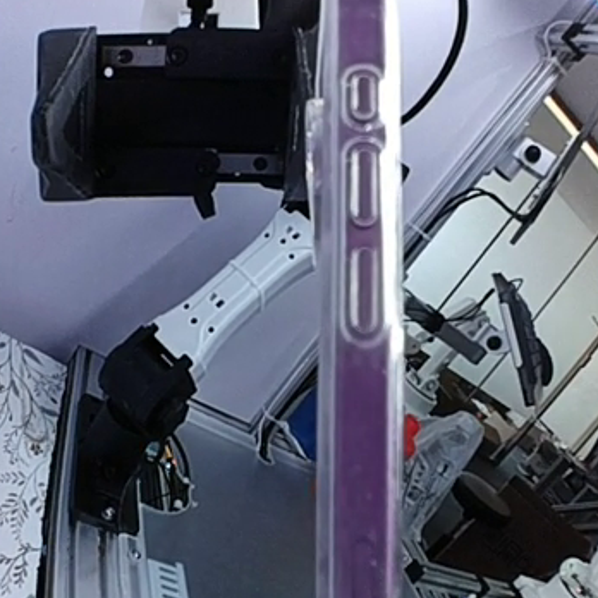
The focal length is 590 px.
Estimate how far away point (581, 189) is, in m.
4.503
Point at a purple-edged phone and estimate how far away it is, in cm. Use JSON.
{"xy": [353, 121], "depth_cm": 7.7}
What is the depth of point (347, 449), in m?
0.071
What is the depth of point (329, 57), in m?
0.080
